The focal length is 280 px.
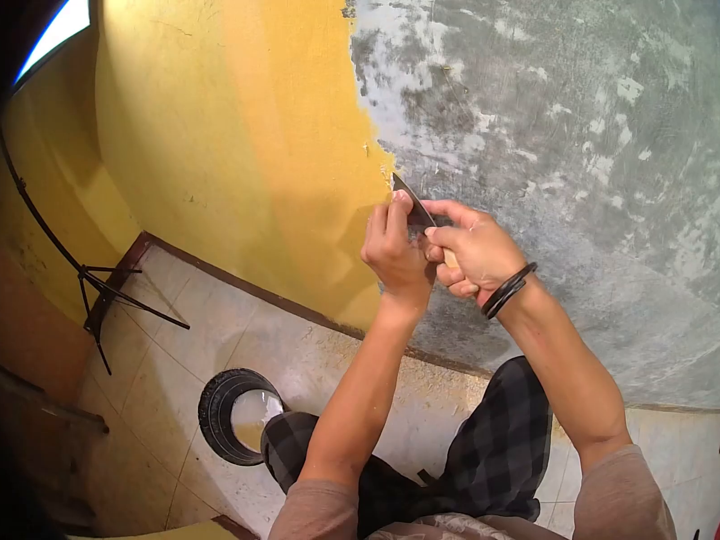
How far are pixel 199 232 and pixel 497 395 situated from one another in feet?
2.843

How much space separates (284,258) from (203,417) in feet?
1.470

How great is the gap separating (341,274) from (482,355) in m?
0.399

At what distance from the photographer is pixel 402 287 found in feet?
1.009

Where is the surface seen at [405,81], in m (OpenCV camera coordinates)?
(0.037, -0.181, 0.218)

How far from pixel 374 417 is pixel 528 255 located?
0.938 ft

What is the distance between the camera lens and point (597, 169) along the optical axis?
0.186m

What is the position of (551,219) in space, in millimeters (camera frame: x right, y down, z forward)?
(219, -60, 261)

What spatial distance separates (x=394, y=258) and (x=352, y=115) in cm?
16.7

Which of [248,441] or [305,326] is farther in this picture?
[305,326]

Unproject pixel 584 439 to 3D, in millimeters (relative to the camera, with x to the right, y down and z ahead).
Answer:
(240, 193, 187)

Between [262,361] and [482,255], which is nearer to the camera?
[482,255]

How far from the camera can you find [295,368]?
2.670 ft

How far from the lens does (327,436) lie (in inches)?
11.50

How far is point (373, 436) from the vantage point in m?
0.300

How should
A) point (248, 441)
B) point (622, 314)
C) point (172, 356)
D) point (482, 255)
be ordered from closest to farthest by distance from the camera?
1. point (482, 255)
2. point (622, 314)
3. point (248, 441)
4. point (172, 356)

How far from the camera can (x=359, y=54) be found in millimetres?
211

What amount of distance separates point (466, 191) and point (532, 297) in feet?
0.503

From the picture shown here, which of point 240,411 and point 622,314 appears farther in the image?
point 240,411

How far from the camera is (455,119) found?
0.755ft

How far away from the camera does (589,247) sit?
0.841ft

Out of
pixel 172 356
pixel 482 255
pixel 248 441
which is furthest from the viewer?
pixel 172 356

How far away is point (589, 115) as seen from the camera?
0.498ft
